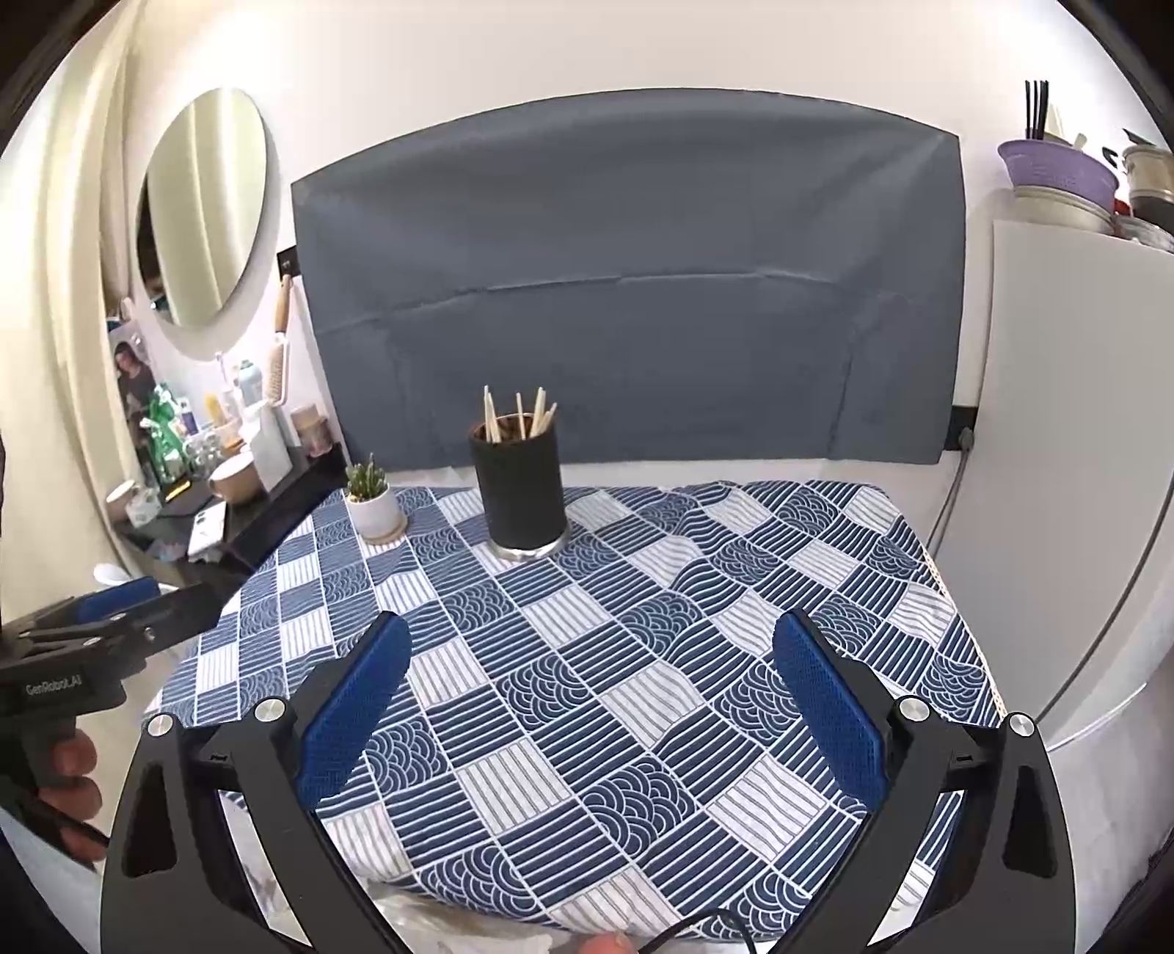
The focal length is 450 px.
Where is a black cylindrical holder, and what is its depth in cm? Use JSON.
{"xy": [519, 478], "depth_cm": 52.9}
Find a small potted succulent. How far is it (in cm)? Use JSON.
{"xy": [373, 508], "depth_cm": 60.3}
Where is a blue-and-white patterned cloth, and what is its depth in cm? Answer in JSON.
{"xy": [593, 750], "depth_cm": 33.8}
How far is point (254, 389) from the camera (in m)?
0.750
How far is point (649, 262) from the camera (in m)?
0.591
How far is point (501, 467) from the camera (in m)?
0.521
